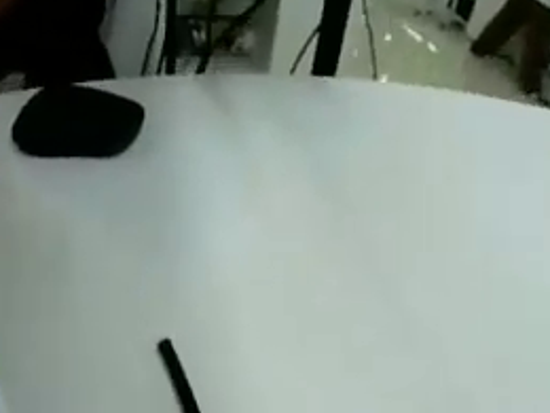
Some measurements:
What is the true 3D distance from the spot at (x=352, y=202) to the spot at (x=394, y=126)? Answer: About 13.7cm
Could you work out the distance between the spot at (x=343, y=255) and the spot at (x=341, y=166)? Answer: About 9.5cm
the spot at (x=343, y=255) or the spot at (x=394, y=126) nearer to camera Answer: The spot at (x=343, y=255)
What's the depth of the spot at (x=341, y=166) in this frame? Answer: About 34.3cm
For this image, determine the depth of the spot at (x=477, y=289). Answer: About 27.1cm
Distance between the spot at (x=119, y=333) and the spot at (x=477, y=289) please Answer: About 22.1cm
Tell me the distance between the camera and the spot at (x=119, y=333). Answer: About 20.2cm
what depth is the spot at (x=352, y=202) at Answer: About 31.2cm
